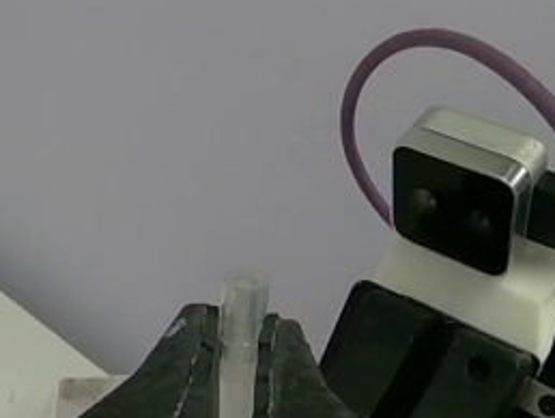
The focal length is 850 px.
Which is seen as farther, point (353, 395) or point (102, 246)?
point (102, 246)

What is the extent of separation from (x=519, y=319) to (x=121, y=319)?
2.366 ft

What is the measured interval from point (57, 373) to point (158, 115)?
0.924 ft

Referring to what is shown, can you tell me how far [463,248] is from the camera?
26.0 cm

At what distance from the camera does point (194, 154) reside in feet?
2.843

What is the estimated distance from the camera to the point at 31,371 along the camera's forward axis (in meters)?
0.832

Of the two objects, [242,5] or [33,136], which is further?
[33,136]

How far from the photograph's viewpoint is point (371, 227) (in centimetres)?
82.3

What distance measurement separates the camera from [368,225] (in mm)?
823

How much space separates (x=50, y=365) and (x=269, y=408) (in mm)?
803

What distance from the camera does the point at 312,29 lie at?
31.66 inches

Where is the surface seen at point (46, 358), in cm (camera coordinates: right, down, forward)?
(-23.7, 15.3, 86.1)

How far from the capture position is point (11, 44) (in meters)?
0.908

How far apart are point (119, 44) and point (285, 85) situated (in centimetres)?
18.1

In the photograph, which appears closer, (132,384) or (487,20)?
(132,384)

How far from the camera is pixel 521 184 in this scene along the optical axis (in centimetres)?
24.1

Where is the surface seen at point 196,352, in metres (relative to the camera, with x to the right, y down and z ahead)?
(-0.012, 0.020, 0.120)
